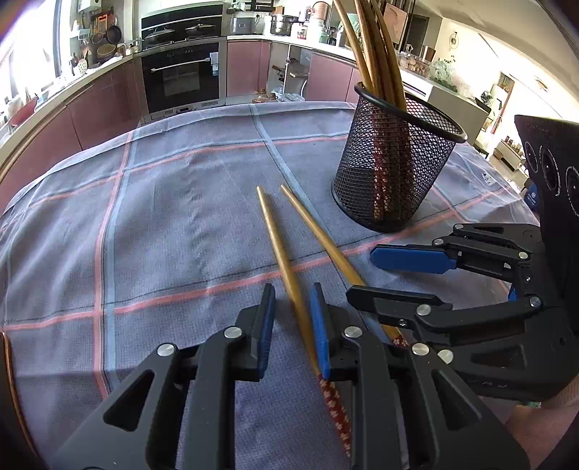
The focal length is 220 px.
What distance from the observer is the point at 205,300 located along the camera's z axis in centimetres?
12.1

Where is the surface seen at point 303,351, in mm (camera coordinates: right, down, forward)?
(6, 65, 111)

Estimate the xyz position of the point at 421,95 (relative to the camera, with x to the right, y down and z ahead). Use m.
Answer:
(0.425, -0.457, 0.533)

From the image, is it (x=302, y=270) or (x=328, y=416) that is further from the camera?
(x=302, y=270)

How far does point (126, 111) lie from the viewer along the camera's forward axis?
124.9 centimetres

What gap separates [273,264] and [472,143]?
125.0cm

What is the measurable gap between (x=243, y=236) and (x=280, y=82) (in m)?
1.907

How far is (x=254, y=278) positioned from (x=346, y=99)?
107.3cm

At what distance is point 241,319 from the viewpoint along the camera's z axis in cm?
9.0

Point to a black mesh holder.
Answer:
(391, 174)

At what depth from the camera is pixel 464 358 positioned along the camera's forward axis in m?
0.053

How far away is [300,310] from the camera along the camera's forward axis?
12.3cm

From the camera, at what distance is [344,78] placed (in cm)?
86.1

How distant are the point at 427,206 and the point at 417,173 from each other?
89 millimetres

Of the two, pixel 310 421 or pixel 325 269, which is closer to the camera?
pixel 310 421

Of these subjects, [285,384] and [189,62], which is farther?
[189,62]

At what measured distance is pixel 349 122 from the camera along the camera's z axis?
28.4 cm

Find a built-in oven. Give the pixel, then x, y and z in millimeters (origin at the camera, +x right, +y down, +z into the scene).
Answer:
(181, 76), at (-1064, -1524, 1549)

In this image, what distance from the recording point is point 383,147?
0.129 meters
